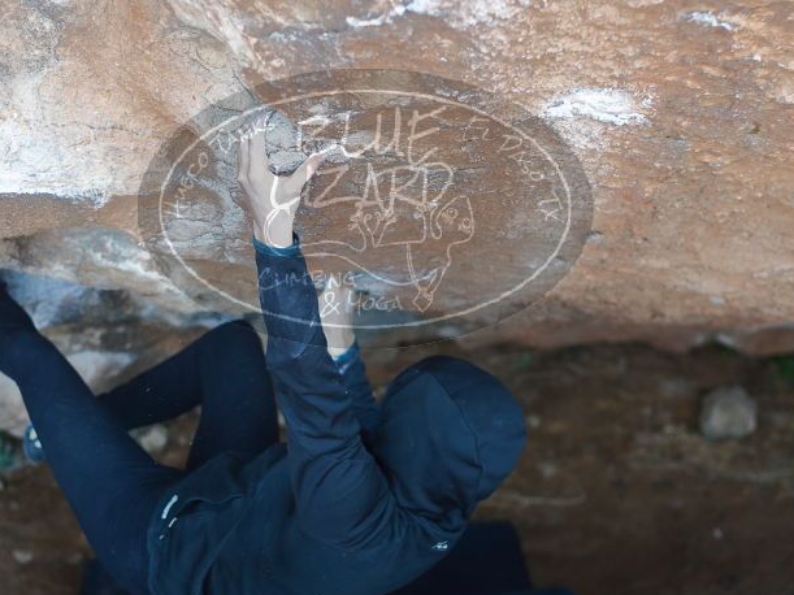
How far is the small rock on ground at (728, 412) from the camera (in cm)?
290.8
